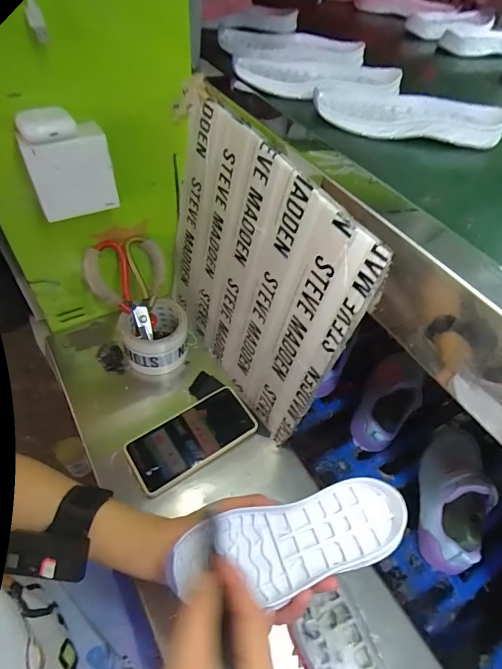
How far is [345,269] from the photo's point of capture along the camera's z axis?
35.0 centimetres

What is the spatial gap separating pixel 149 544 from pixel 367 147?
0.46m

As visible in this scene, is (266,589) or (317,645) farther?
(317,645)

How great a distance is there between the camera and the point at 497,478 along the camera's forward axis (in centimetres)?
56.2

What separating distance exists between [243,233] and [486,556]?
53.5 centimetres

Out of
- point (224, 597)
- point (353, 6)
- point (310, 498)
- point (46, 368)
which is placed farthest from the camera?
point (46, 368)

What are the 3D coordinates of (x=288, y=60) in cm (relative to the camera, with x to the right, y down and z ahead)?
(5.2, -38.0, 54.3)

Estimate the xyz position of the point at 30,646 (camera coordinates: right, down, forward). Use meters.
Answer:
(-0.180, 0.255, 0.321)

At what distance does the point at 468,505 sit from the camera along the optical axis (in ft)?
1.54

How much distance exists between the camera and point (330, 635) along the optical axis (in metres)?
0.40

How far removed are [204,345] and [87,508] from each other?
0.33 meters

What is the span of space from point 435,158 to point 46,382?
1380 mm

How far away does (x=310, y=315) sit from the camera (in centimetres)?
40.8

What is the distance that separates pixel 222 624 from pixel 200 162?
1.606 ft

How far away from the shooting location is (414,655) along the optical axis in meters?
0.42

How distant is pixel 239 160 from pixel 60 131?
0.615 feet

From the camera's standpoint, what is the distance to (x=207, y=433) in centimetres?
54.0

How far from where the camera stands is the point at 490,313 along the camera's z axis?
0.45 m

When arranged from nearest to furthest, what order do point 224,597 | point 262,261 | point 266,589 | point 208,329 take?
point 224,597, point 266,589, point 262,261, point 208,329

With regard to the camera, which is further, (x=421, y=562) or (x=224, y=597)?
(x=421, y=562)

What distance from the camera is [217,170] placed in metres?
0.48

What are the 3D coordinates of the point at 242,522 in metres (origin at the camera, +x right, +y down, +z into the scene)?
(-0.008, 0.175, 0.366)

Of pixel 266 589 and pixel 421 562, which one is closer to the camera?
pixel 266 589
